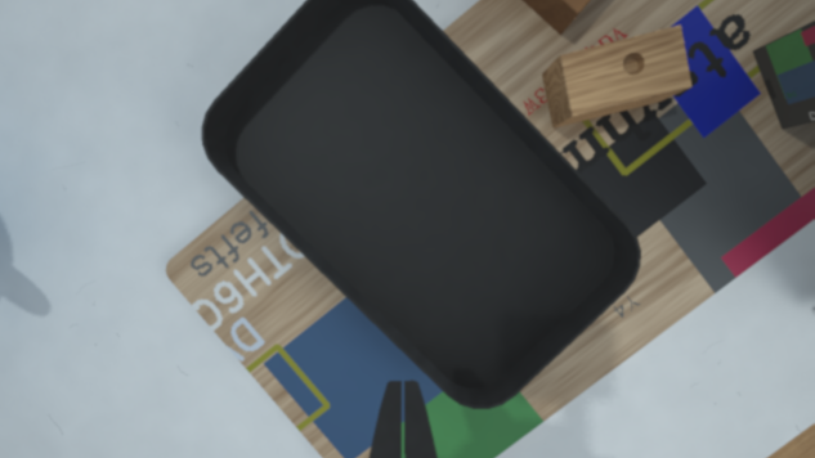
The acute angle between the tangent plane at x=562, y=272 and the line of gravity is 90 degrees.
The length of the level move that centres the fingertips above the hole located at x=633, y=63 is 18 centimetres.
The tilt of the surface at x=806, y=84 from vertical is 0 degrees.
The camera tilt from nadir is 1 degree.
